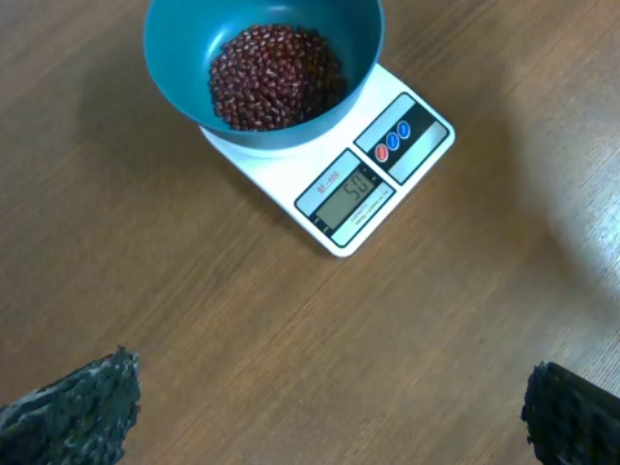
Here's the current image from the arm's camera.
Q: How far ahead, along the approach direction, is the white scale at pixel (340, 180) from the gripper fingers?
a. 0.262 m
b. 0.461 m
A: a. 0.262 m
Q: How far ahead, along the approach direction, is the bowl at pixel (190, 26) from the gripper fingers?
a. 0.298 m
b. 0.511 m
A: a. 0.298 m
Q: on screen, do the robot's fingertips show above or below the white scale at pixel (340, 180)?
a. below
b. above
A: a. below
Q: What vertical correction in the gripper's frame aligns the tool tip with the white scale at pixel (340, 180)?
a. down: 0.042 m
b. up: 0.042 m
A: a. down: 0.042 m
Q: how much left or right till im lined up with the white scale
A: Right: 0.001 m
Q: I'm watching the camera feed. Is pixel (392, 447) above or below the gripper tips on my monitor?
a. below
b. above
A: a. below
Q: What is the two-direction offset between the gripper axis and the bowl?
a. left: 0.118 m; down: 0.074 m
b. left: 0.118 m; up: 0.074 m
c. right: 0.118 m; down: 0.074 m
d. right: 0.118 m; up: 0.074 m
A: b. left: 0.118 m; up: 0.074 m
